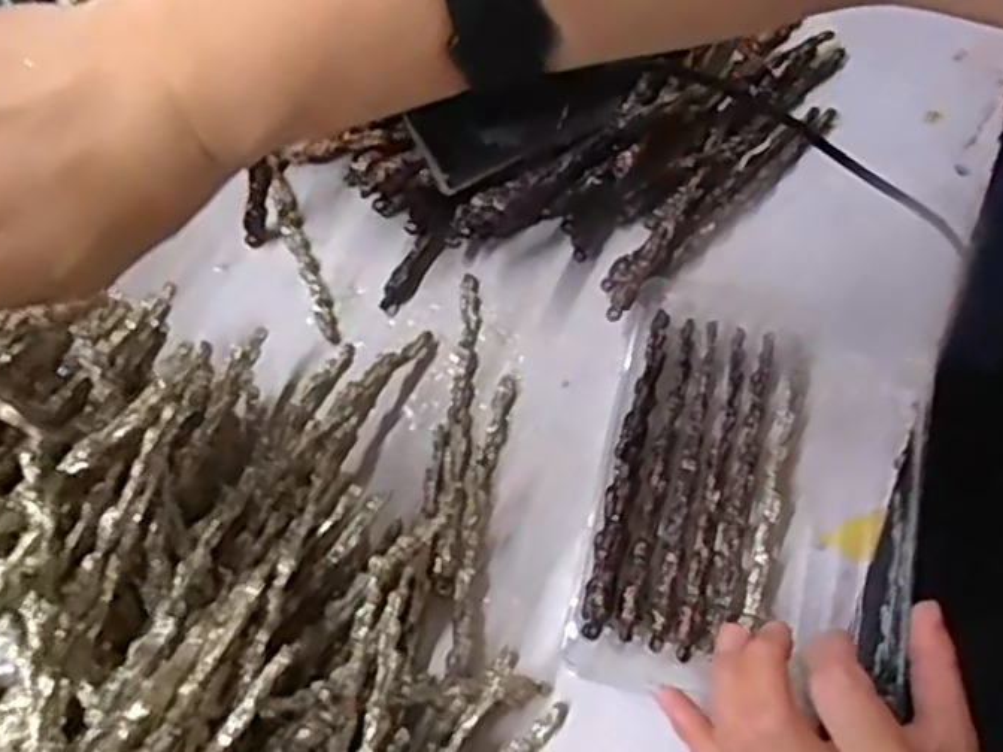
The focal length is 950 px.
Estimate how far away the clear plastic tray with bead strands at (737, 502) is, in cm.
42.1
